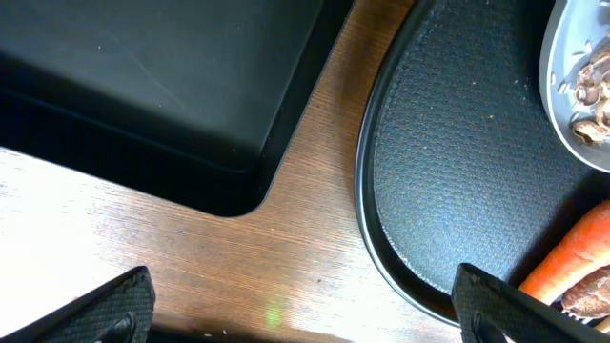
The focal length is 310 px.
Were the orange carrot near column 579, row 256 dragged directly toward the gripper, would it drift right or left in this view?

Left

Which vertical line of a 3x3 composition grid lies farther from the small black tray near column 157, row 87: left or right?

Right

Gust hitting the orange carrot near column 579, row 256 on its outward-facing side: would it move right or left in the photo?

Left

